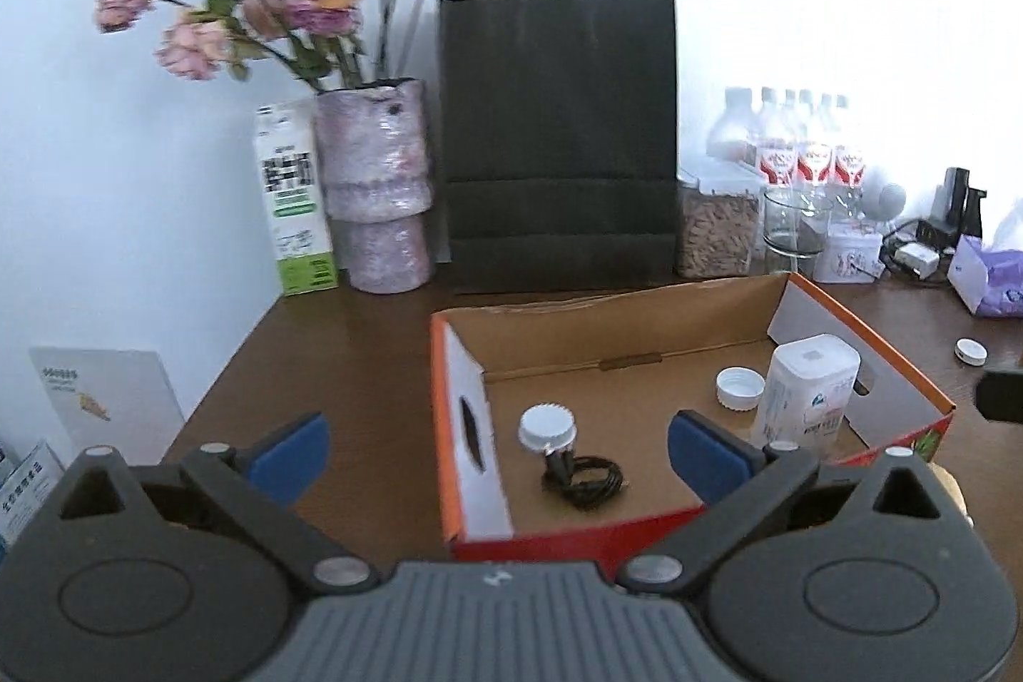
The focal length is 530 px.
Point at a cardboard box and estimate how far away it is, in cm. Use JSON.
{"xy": [625, 362], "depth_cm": 45.4}
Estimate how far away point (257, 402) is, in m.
0.436
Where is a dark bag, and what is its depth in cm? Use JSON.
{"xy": [558, 91], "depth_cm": 52.8}
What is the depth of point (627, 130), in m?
0.534
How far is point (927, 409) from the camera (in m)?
0.269
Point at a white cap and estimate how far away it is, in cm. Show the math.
Location: (546, 426)
Endpoints: (518, 429), (576, 429)
Size in the image = 576 - 518 = 58 px
Real size: about 4.0 cm
Distance = focal length * real size / size in the image = 530 * 4.0 / 58 = 36.6 cm
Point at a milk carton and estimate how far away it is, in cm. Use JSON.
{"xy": [284, 133], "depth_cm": 56.3}
